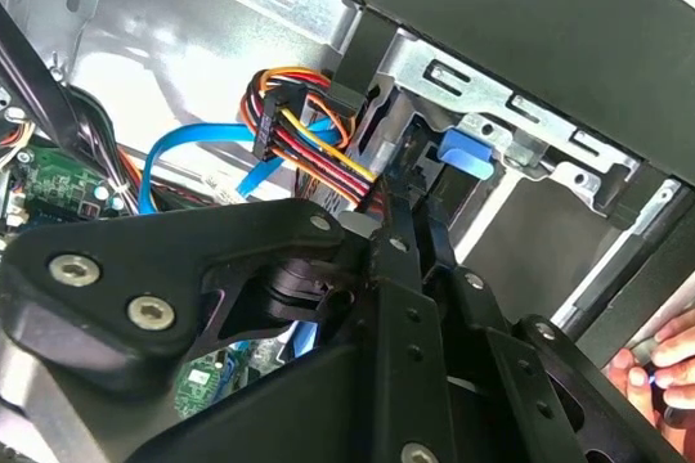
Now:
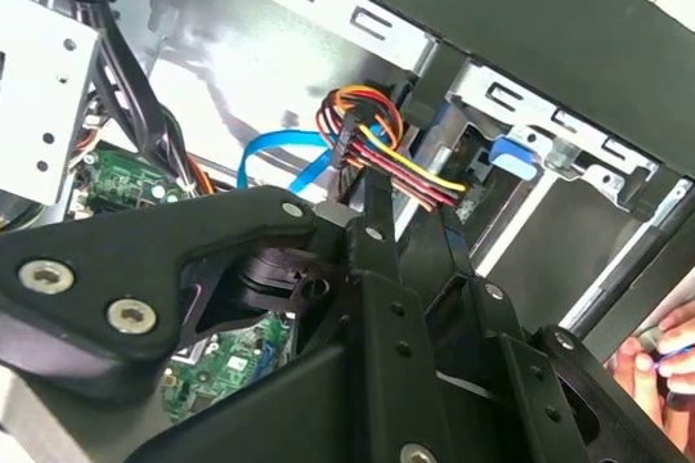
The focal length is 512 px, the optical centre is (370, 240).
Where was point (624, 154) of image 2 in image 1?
[598, 149]
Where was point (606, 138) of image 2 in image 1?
[575, 129]
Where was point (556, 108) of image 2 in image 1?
[512, 92]
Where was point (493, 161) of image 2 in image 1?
[443, 157]
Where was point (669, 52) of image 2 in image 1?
[649, 22]
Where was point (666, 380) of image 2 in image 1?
[662, 392]
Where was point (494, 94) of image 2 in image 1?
[435, 74]
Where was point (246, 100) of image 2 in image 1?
[197, 93]
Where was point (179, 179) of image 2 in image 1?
[110, 179]
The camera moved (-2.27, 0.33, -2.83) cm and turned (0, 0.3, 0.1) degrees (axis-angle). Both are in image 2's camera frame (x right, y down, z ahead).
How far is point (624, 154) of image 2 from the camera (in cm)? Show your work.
Same point in image 1: (598, 149)
Lens distortion: small
Corrected for the turn = (598, 149) rotated by (0, -0.3, -0.1) degrees = (595, 149)
Parallax in x = 595 - 624 = -29 px
Pixels from centre = 595 - 370 = 225 px
Depth = (focal length * move right - pixels from centre * move ahead) / parallax = (512 * (-2.27) - 225 * (-2.83)) / (-29) = (-1162.24 - (-636.75)) / (-29) = -525.49 / (-29) = 18.1 cm
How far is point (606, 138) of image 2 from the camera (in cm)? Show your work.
Same point in image 1: (575, 129)
Lens distortion: small
Corrected for the turn = (575, 129) rotated by (0, -0.3, -0.1) degrees = (572, 129)
Parallax in x = 572 - 606 = -34 px
Pixels from centre = 572 - 370 = 202 px
Depth = (focal length * move right - pixels from centre * move ahead) / parallax = (512 * (-2.27) - 202 * (-2.83)) / (-34) = (-1162.24 - (-571.66)) / (-34) = -590.58 / (-34) = 17.4 cm
